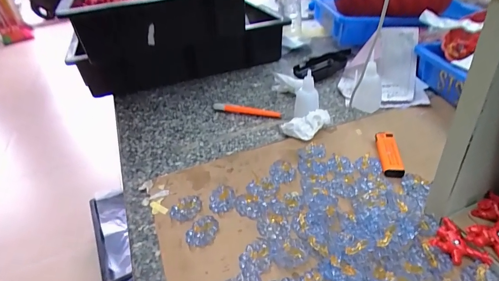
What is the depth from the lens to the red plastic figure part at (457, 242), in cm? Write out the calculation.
Edges: (441, 219), (491, 264)
Actual size across the view ~ 6.2 cm
Size in the image = sqrt((491 - 441)**2 + (264 - 219)**2) = 67 px
Focal length ~ 320 px
Distance from the camera = focal length * actual size / size in the image = 320 * 6.2 / 67 = 29.6 cm
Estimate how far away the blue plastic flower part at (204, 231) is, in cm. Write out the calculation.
Edges: (186, 231), (217, 231)
Actual size across the view ~ 3.3 cm
Size in the image = 217 - 186 = 31 px
Distance from the camera = focal length * actual size / size in the image = 320 * 3.3 / 31 = 34.1 cm
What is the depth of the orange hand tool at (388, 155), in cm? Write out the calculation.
Edges: (383, 132), (395, 177)
Actual size across the view ~ 6.1 cm
Size in the image = sqrt((395 - 383)**2 + (177 - 132)**2) = 47 px
Distance from the camera = focal length * actual size / size in the image = 320 * 6.1 / 47 = 41.5 cm
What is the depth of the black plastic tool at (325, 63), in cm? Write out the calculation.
Edges: (293, 73), (351, 53)
Actual size across the view ~ 12.5 cm
Size in the image = sqrt((351 - 293)**2 + (73 - 53)**2) = 61 px
Distance from the camera = focal length * actual size / size in the image = 320 * 12.5 / 61 = 65.6 cm
